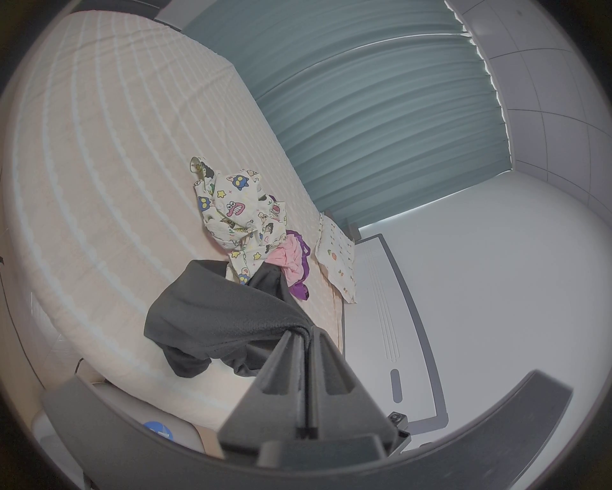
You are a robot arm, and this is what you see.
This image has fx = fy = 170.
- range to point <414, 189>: 59 inches.
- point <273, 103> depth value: 50 inches.
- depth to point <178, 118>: 13 inches.
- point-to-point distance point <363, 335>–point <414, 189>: 61 inches.
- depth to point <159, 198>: 10 inches.
